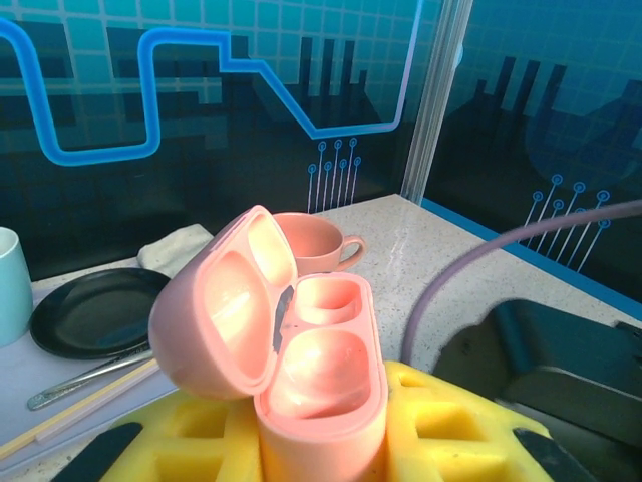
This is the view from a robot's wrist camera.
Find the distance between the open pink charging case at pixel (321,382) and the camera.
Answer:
7.2 centimeters
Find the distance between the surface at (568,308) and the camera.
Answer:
55.6 centimeters
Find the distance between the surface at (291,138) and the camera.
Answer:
64.2 centimeters
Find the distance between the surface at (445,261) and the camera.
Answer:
63.3 centimeters
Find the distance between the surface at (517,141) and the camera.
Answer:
69.5 centimeters
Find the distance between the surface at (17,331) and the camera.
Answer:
39.5 centimeters
